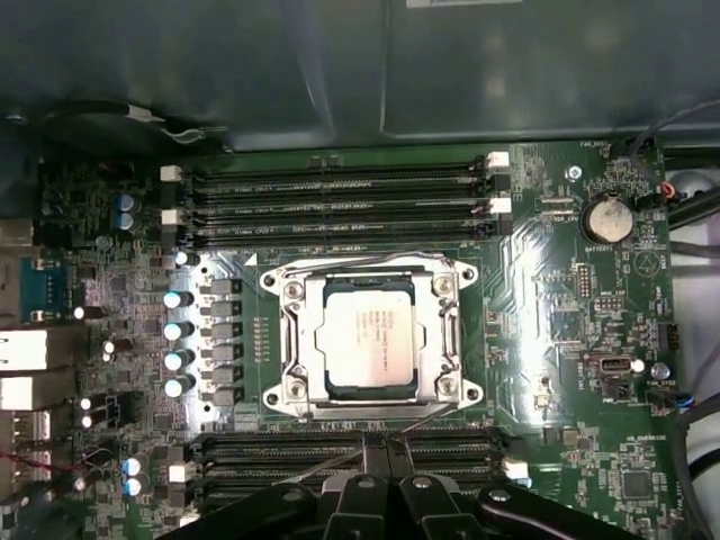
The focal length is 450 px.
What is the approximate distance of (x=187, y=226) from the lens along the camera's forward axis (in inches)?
8.07

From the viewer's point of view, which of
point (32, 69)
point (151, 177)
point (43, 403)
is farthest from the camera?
point (151, 177)

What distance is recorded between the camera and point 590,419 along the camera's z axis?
0.206m

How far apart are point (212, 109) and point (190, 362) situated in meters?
0.116

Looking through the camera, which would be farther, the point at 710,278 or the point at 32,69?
the point at 710,278

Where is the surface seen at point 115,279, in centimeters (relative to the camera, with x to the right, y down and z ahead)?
(-11.9, 0.2, 21.5)

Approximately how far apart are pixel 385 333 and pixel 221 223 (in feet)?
0.309

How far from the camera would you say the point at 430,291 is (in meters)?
0.204

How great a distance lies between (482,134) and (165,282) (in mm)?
166

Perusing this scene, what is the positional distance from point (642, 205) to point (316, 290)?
157 millimetres

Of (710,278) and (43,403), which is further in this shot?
(710,278)

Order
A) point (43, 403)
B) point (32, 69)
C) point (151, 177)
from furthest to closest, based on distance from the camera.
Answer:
1. point (151, 177)
2. point (43, 403)
3. point (32, 69)

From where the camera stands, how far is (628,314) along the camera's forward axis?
0.681ft

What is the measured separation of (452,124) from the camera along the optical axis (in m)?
0.194

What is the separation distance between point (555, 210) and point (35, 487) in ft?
0.898

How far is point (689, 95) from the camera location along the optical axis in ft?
0.563

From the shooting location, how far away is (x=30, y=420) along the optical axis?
19.8 cm

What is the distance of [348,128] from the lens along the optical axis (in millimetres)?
196

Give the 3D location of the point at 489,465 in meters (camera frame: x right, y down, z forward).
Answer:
(0.059, 0.086, 0.200)

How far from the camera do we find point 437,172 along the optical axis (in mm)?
209

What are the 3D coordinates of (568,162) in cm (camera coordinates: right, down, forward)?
(10.0, -5.4, 21.1)

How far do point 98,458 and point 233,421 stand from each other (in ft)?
0.200
